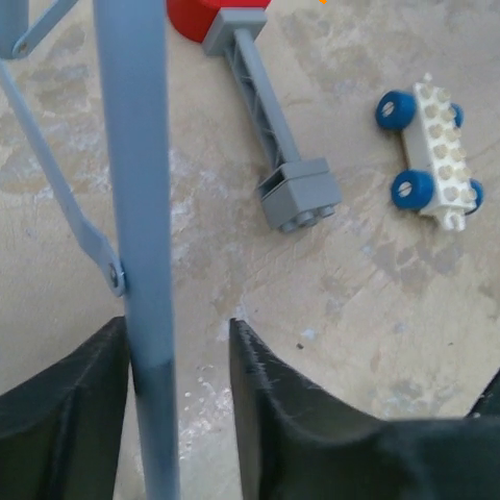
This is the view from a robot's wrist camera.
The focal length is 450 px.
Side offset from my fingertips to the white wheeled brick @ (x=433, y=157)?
16.7 centimetres right
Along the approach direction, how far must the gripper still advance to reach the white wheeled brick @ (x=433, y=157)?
17.2 centimetres
